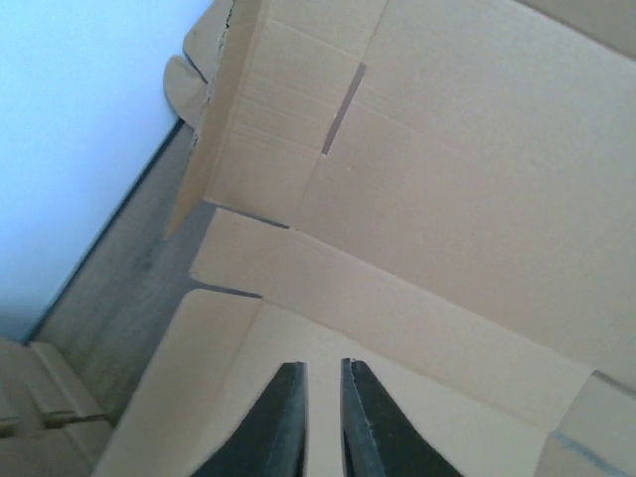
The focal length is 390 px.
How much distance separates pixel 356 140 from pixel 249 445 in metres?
0.218

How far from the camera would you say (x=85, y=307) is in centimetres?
49.5

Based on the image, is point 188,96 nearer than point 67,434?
No

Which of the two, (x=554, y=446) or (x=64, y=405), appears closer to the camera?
(x=554, y=446)

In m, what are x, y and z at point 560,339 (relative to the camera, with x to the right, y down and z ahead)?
(0.198, 0.081, 0.319)

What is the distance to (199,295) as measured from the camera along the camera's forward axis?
284 mm

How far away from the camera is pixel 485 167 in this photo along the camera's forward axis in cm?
24.9

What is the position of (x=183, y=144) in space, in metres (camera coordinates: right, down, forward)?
(-0.189, -0.132, 0.527)

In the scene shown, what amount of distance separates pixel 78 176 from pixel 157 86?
158mm

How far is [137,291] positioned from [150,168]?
0.178 meters

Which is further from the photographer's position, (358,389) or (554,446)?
(554,446)

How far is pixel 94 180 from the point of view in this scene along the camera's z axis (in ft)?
1.683

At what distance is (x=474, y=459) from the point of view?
0.316 meters

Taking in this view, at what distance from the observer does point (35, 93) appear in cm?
41.8

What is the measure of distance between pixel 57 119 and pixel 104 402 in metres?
0.331

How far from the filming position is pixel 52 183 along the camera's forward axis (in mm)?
472

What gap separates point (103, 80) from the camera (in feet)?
1.534

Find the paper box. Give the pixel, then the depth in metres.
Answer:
(447, 199), 0.265 metres
